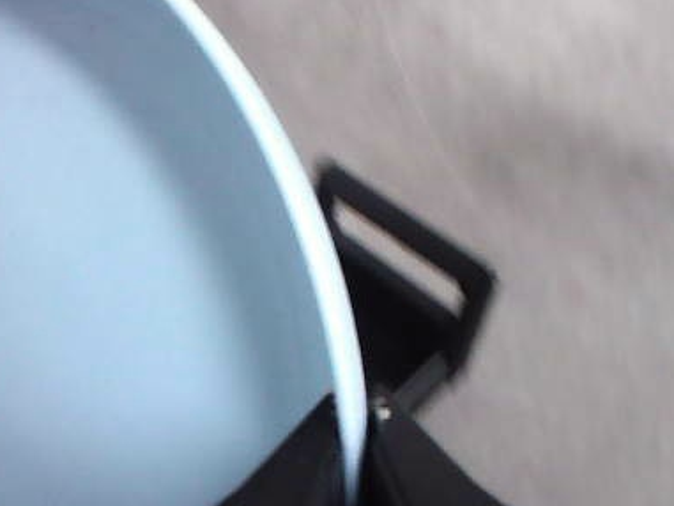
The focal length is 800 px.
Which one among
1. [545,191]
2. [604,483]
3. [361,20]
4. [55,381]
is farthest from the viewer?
[361,20]

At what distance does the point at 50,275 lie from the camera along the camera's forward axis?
0.17 m

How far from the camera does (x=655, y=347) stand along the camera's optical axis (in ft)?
1.62

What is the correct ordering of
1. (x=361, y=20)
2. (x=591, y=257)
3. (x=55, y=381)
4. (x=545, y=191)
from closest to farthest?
(x=55, y=381)
(x=591, y=257)
(x=545, y=191)
(x=361, y=20)

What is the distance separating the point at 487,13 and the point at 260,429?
2.287 feet

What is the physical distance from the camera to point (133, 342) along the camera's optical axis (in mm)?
166

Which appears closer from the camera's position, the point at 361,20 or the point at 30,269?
the point at 30,269

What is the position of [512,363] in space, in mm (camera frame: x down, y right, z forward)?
(65, 103, 471)

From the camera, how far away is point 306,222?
0.11 m

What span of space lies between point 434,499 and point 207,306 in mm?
77

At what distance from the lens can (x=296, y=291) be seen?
0.14m

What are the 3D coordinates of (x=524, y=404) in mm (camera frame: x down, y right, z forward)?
(85, 106, 451)

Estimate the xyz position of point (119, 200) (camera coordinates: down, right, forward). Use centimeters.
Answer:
(-1.1, -4.4, 16.6)

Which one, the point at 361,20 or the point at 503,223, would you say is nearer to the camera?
the point at 503,223

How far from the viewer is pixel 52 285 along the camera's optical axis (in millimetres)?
175

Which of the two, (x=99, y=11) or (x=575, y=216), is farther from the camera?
(x=575, y=216)

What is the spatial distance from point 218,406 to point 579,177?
50.7 cm

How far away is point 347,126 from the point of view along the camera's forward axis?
0.62 metres

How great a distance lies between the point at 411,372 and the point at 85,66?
1.023 feet

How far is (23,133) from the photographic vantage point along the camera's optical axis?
0.17 meters

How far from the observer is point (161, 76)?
0.495 feet

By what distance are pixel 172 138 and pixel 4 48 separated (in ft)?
0.16

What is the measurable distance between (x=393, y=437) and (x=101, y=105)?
0.315 ft
